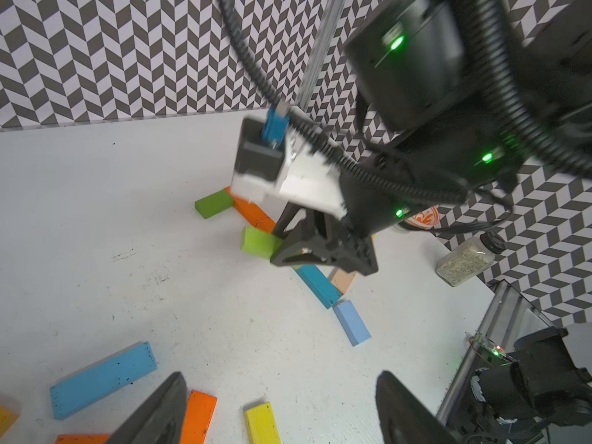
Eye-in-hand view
how much left or right till im lined up with the green block at (x=213, y=204)
Report lengths in cm. Answer in JSON. Positive means left. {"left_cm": 9.7}
How far above or below the gripper's pointing line does the yellow block at (x=260, y=415) sit in the in-hand camera (cm)? Answer in JSON. Positive means down. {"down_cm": 19.5}
is the gripper right of the yellow block at (x=260, y=415)
Answer in JSON. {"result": true}
Approach-axis distance from fingertips to the green block at (x=213, y=204), please. Report lengths in cm. Answer in JSON. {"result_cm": 34.1}
